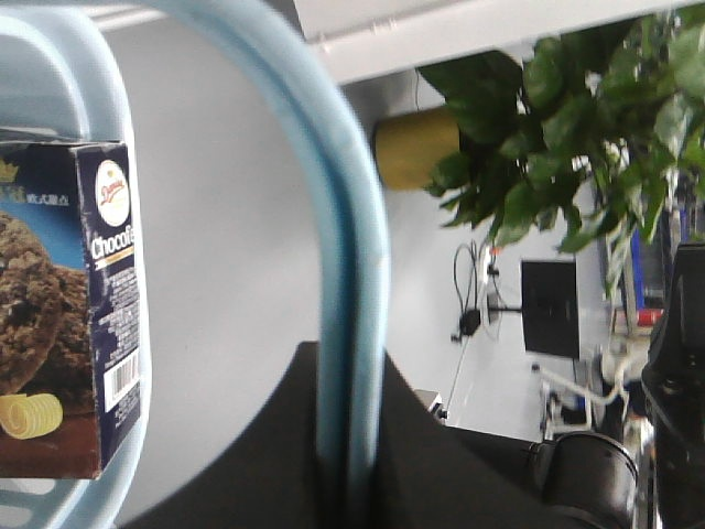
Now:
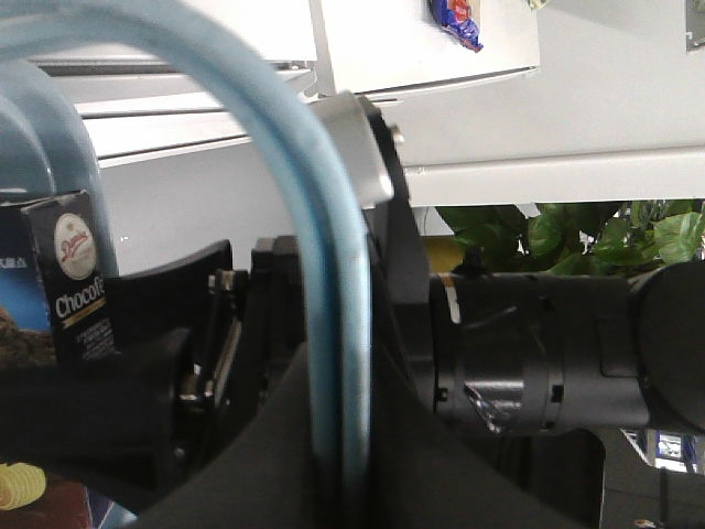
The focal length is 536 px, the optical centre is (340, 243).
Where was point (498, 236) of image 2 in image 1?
[494, 95]
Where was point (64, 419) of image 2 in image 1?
moved
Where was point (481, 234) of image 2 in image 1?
[475, 95]
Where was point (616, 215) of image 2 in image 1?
[624, 45]
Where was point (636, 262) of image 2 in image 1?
[650, 98]
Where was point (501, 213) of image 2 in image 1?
[493, 64]
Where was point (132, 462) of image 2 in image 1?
out of view
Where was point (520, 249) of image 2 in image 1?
[520, 109]
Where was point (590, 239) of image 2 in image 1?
[597, 78]
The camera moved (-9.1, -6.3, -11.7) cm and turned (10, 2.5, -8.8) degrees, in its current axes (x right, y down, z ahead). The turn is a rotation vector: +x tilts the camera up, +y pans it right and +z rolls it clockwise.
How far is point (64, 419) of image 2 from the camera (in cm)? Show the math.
Same point in image 1: it moved, so can't triangulate
Estimated depth ~ 14.7 cm
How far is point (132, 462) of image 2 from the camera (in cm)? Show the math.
Same point in image 1: out of view, so can't triangulate
Estimated depth ~ 14.9 cm
